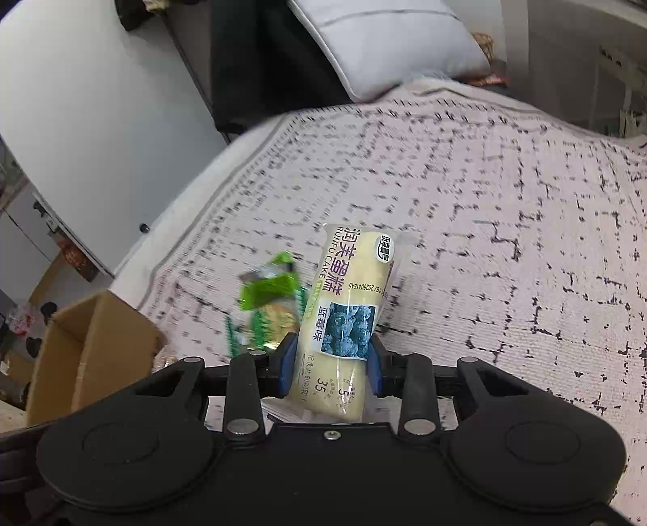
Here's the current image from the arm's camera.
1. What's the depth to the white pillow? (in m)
0.402 m
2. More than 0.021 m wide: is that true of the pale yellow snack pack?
Yes
